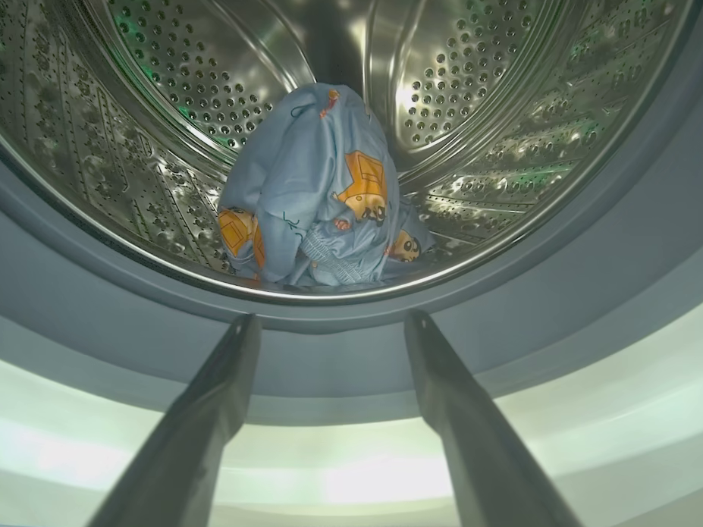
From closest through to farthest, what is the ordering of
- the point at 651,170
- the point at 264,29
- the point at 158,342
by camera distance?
the point at 651,170 → the point at 158,342 → the point at 264,29

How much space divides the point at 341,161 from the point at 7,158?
15.7 centimetres

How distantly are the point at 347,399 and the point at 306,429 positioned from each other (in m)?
0.035

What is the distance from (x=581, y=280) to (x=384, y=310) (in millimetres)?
106

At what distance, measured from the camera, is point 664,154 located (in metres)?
0.134

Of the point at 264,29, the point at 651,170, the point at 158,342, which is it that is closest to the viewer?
the point at 651,170

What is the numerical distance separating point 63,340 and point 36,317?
0.014m

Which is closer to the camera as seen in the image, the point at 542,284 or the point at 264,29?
the point at 542,284

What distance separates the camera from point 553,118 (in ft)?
1.151

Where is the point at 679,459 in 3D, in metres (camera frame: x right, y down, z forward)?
(0.166, 0.100, 0.184)

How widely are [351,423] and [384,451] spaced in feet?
0.138

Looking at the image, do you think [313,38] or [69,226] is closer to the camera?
[69,226]

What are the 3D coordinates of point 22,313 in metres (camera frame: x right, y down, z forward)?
(-0.134, 0.021, 0.143)

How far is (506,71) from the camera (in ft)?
1.290

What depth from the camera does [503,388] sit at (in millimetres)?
169

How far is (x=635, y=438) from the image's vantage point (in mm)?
190

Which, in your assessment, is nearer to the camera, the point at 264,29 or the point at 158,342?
the point at 158,342

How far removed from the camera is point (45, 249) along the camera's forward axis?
0.160 meters

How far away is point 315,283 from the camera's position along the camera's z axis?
25.9 cm

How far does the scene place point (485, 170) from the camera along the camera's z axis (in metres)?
0.404

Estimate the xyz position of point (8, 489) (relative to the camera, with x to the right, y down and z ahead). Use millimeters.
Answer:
(-196, 130, 198)

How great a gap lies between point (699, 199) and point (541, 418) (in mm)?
128

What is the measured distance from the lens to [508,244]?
203mm
